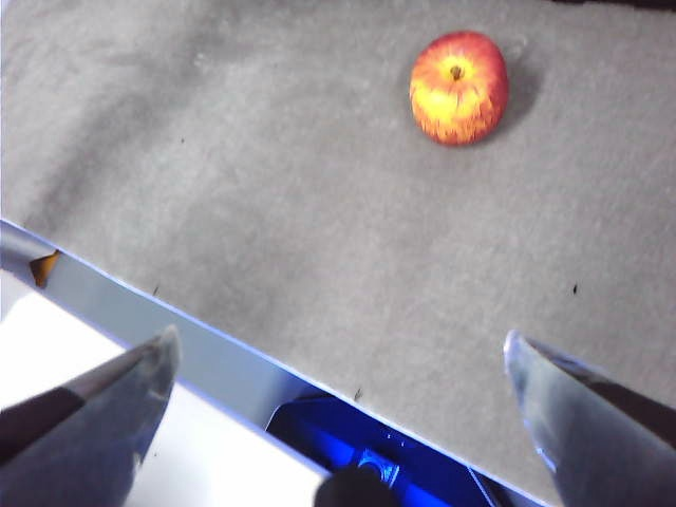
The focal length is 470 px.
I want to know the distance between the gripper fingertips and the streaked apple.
9.5 inches
